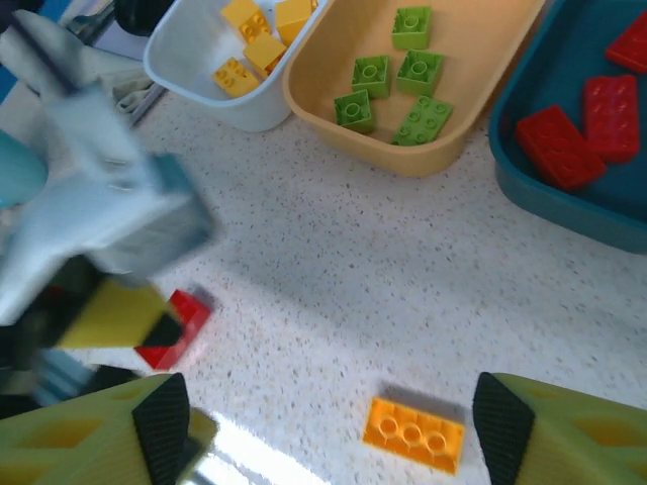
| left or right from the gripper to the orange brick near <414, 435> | right |
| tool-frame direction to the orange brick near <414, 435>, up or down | down |
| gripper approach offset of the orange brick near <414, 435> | 0.11 m |
